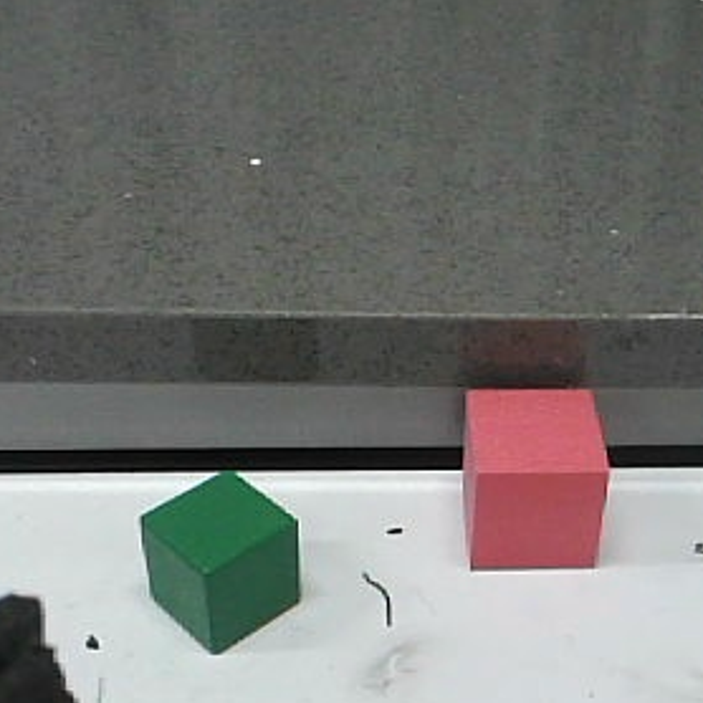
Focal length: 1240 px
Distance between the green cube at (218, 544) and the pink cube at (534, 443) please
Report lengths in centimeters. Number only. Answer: 14.5
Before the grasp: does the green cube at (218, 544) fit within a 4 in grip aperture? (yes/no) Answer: yes
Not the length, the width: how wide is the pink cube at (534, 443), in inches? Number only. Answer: 2.5
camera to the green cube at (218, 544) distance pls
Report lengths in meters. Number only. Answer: 0.512
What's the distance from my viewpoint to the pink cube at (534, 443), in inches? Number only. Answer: 21.8
